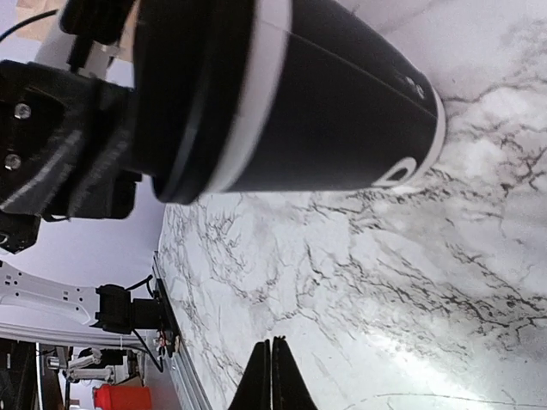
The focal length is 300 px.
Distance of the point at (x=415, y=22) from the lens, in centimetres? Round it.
approximately 13 centimetres
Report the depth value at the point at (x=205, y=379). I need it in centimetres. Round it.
approximately 32 centimetres
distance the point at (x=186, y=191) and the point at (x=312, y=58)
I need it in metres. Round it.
approximately 0.05 metres
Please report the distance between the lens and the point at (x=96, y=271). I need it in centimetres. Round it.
approximately 67 centimetres
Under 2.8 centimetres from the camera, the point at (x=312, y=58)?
nope
